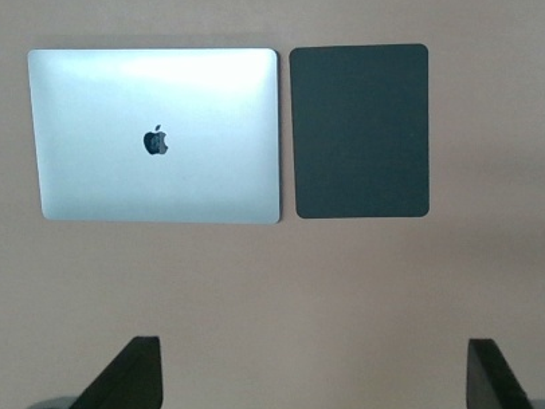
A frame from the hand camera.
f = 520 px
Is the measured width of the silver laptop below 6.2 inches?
nope

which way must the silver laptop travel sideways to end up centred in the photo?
right

